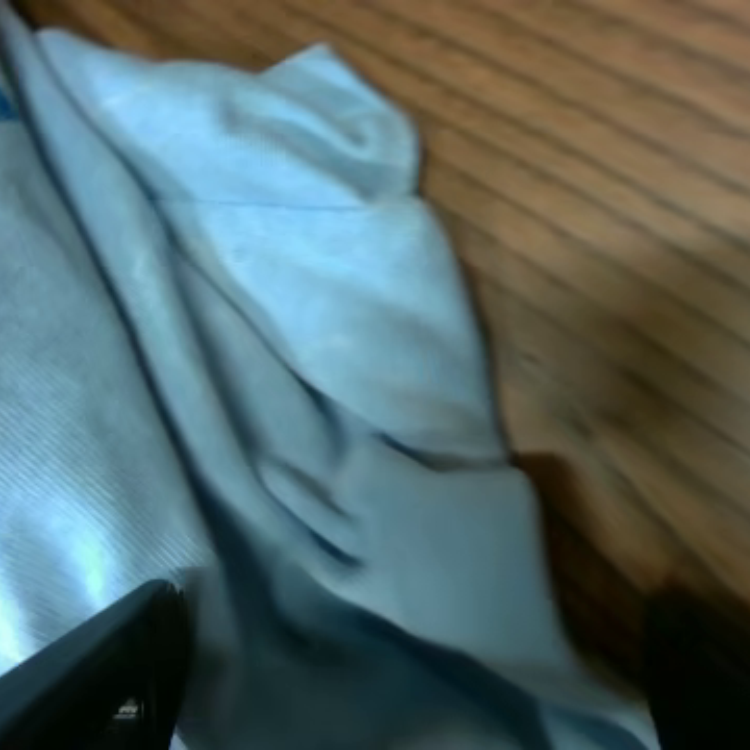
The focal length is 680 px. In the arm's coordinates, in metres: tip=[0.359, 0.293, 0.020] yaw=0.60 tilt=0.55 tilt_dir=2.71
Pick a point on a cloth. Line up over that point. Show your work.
Cloth: pixel (119, 376)
Where the gripper would land: (421, 609)
Offset right in the image ≈ -0.048 m
Offset up in the image ≈ 0.035 m
Image right, in the arm's axes = (cos(yaw), sin(yaw)) = (cos(0.60), sin(0.60)) = (0.825, 0.565)
Image up, in the arm's axes = (-sin(yaw), cos(yaw)) = (-0.565, 0.825)
Move = offset right × image right + offset up × image up = -0.048 × (0.825, 0.565) + 0.035 × (-0.565, 0.825) = (-0.059, 0.002) m
New position = tip + move = (0.359, 0.293) + (-0.059, 0.002) = (0.300, 0.295) m
Length of the move = √((-0.059)² + 0.002²) = 0.059 m
Lined up before the move (within 0.02 m)? 0.059 ≥ 0.02, so no
